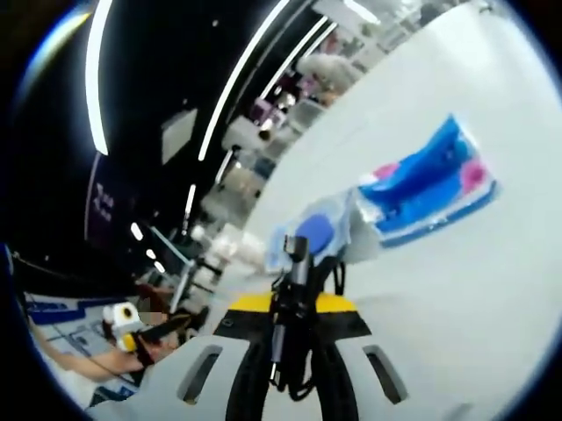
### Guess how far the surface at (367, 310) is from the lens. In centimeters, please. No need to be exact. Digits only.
14

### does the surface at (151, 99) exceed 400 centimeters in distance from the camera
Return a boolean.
false

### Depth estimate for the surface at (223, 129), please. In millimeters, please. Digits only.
4785

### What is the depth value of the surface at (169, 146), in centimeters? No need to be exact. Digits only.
278

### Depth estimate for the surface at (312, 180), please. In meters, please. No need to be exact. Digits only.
0.46

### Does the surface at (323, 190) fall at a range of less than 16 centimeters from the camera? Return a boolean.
false

